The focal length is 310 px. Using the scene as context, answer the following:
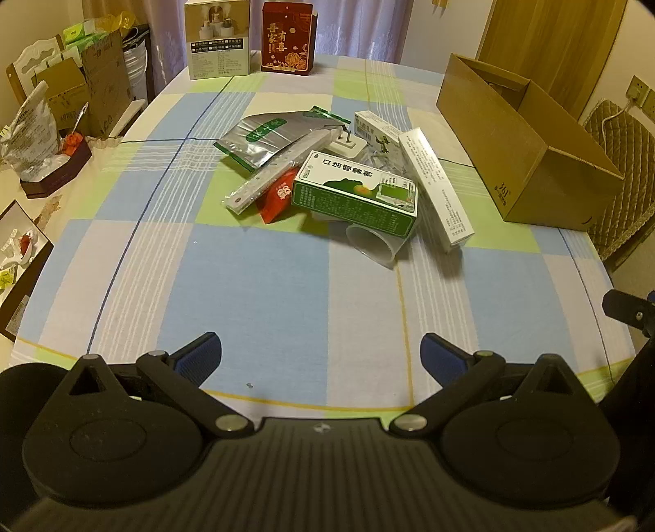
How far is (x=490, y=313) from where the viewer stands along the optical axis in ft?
0.912

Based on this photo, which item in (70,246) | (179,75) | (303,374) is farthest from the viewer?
(179,75)

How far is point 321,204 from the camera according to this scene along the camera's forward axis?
274mm

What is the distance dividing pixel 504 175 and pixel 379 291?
0.832 feet

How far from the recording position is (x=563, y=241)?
14.07 inches

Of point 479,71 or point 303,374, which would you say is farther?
point 479,71

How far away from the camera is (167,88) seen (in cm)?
50.9

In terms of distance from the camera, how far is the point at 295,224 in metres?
0.321

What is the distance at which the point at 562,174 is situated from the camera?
28.6 centimetres

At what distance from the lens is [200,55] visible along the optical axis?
488mm

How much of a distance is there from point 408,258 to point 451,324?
8.2 cm

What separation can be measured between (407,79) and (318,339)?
663 mm

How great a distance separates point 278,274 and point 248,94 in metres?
0.400

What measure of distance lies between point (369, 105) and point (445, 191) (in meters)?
0.334

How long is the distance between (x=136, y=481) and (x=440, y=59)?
123.0 centimetres

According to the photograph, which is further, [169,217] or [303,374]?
[169,217]

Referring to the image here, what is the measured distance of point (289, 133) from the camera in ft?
1.181

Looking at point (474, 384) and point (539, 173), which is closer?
point (474, 384)

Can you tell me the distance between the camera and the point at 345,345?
0.816 feet

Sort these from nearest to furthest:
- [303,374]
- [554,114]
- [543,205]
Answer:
[303,374] → [543,205] → [554,114]

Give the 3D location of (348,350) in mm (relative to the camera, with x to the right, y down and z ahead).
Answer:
(23, 74, 246)

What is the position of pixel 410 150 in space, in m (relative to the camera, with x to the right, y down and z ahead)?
(0.086, -0.107, 0.273)

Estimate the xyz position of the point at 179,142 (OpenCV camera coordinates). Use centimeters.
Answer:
(-21.2, -17.7, 39.8)
